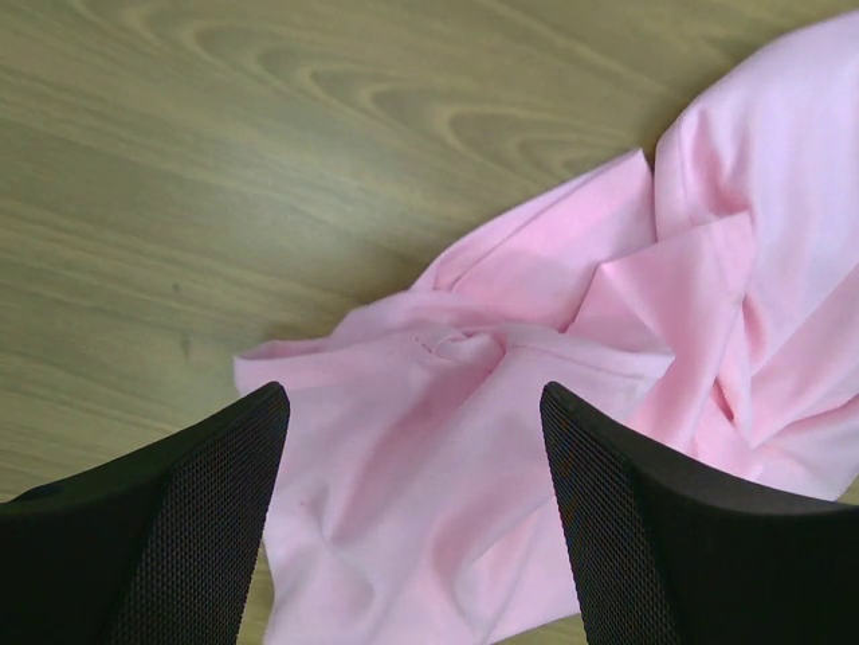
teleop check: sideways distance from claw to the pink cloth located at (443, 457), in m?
0.011 metres right to line up with the pink cloth located at (443, 457).
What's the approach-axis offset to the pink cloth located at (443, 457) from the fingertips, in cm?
1.5 centimetres more.
